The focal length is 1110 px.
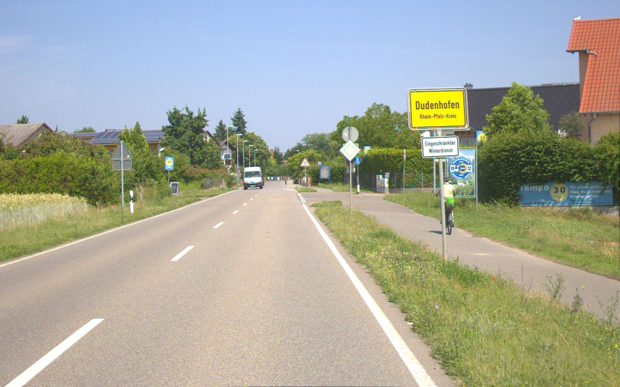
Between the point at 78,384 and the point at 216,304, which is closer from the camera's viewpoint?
the point at 78,384

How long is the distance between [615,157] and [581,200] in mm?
2414

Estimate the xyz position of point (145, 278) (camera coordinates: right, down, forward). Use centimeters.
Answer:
(-243, 132, 1655)

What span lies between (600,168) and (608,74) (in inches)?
484

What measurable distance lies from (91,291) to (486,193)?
3461 cm

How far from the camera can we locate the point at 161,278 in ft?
54.0

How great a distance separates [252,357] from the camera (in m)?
9.39

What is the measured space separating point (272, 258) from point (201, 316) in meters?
8.25

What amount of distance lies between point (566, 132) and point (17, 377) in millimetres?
40030

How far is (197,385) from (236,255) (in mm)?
12998

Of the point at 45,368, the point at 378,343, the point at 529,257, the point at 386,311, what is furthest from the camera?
the point at 529,257

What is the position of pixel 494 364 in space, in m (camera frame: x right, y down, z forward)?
(1.40, 1.31, 8.33)

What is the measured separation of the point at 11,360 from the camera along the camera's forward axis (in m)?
9.31

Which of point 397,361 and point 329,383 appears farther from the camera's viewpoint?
point 397,361

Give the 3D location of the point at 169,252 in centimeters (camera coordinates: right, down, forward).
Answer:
(-278, 125, 2216)

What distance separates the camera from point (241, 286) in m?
15.3

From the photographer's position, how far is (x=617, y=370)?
8351 mm

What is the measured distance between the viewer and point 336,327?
36.8ft

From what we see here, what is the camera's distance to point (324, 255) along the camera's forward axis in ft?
69.7

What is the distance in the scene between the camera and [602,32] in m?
59.9

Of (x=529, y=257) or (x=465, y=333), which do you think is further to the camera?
(x=529, y=257)

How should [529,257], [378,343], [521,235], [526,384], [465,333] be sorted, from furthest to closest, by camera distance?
[521,235] > [529,257] > [378,343] > [465,333] > [526,384]

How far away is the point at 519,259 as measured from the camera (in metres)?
25.0
